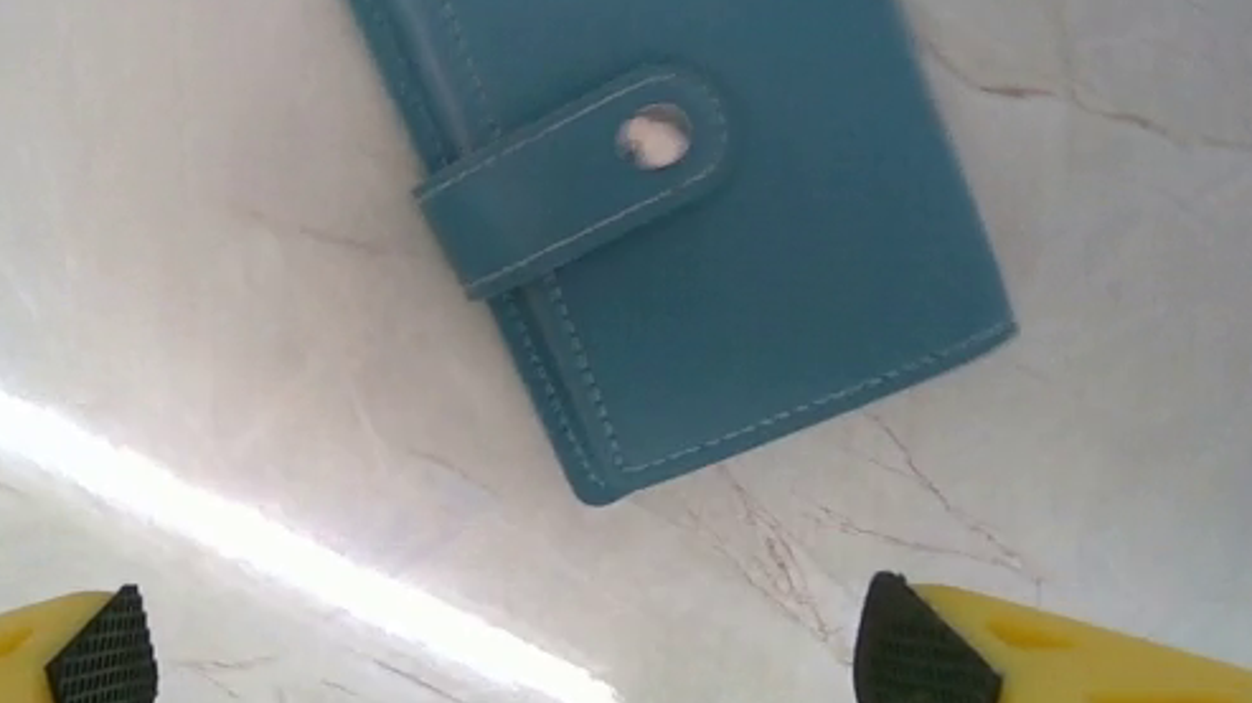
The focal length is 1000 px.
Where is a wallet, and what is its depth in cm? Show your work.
Location: (631, 19)
Opposite edges: (425, 215), (906, 32)
Size in pixels = sqrt((906 - 425)^2 + (215 - 32)^2) = 515 px
True size ≈ 8.2 cm
Distance from the camera = focal length * true size / size in pixels = 1000 * 8.2 / 515 = 15.9 cm
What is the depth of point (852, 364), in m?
0.16
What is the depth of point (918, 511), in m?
0.18
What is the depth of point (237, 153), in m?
0.17
